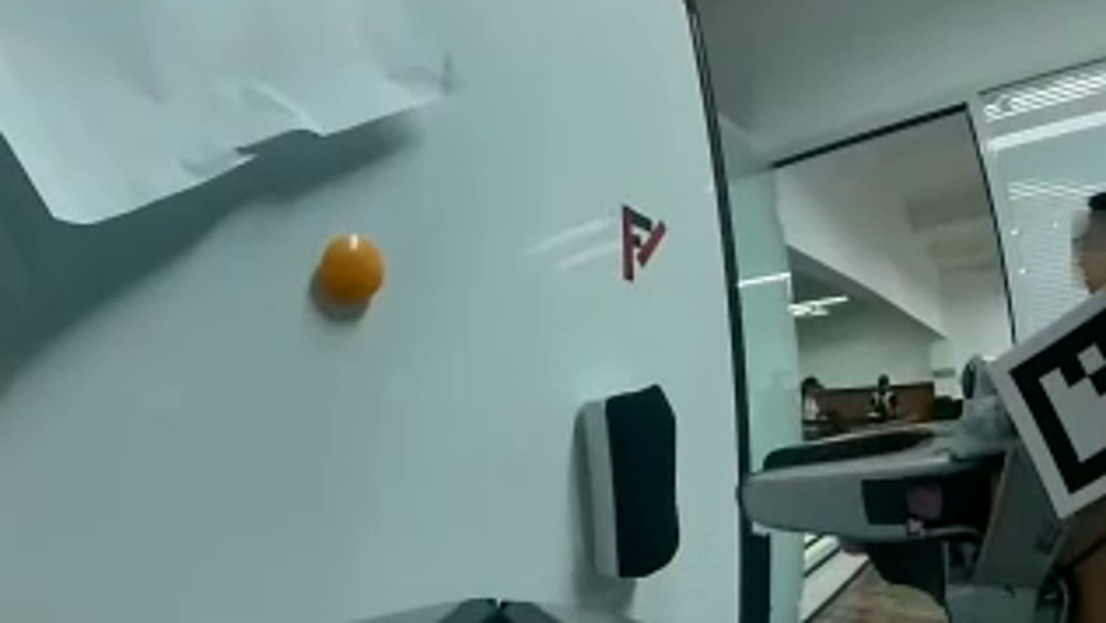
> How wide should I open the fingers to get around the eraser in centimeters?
5.6
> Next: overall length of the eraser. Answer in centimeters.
11.3
